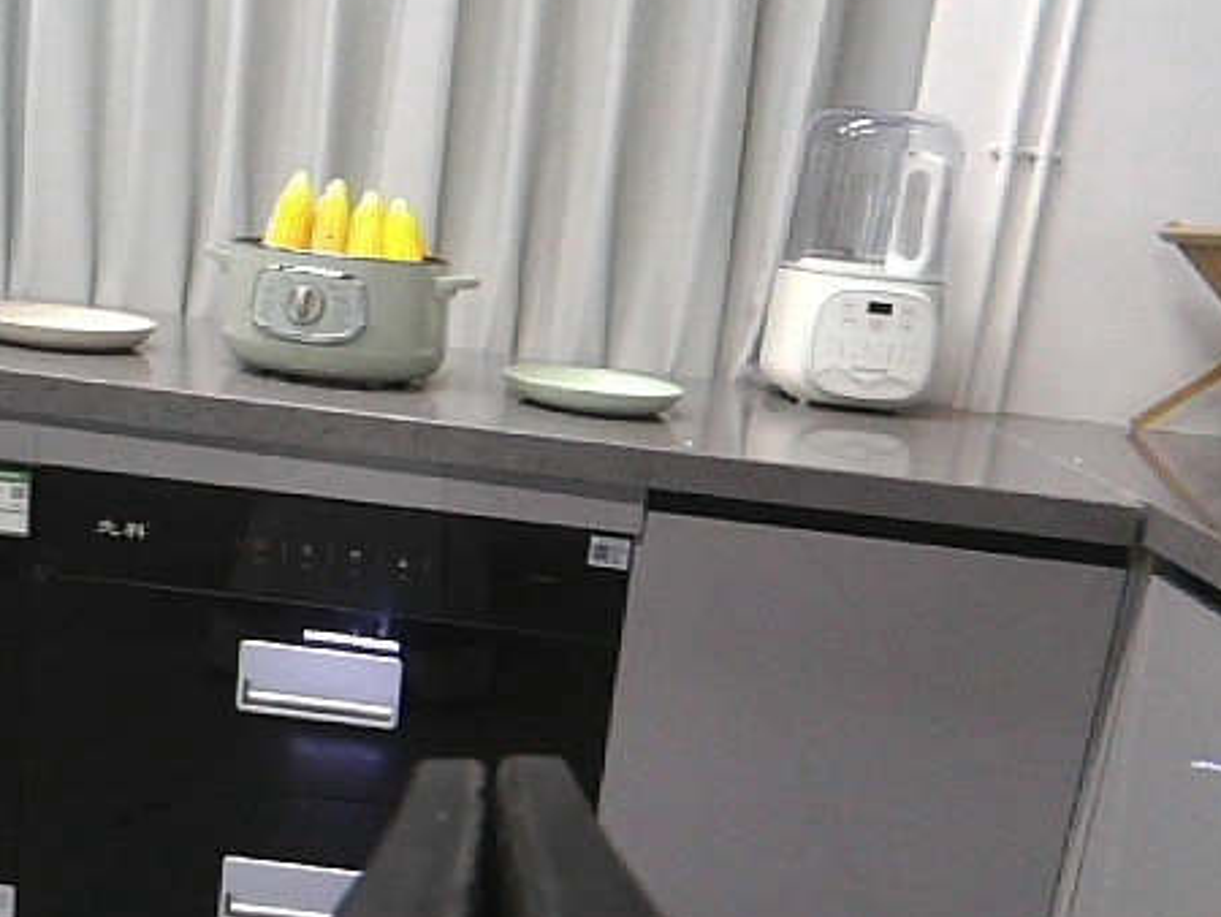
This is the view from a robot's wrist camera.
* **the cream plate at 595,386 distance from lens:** 1.54 meters
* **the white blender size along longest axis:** 0.36 meters
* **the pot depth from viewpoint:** 1.36 meters
